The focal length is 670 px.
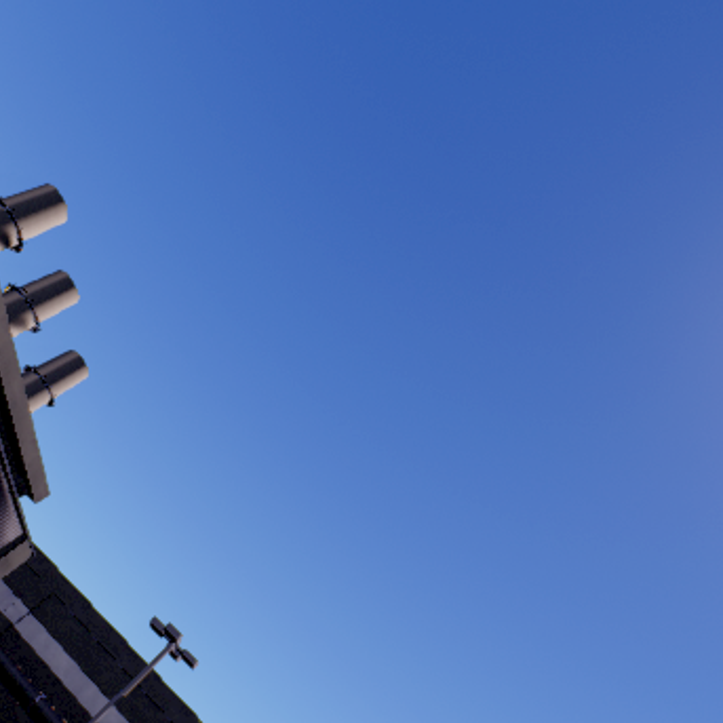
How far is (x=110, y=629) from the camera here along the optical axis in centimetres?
3663

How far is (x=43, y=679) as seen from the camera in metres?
34.5

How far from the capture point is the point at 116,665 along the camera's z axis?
117ft

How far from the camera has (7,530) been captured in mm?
16552

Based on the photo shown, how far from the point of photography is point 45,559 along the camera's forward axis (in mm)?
38375

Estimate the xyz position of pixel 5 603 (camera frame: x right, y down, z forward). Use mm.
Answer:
(-19998, 13313, 36537)

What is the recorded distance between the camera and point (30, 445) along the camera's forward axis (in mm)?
27003

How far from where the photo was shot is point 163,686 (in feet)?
116

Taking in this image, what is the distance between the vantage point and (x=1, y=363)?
2313cm

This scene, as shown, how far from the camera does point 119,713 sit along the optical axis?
34.2 m
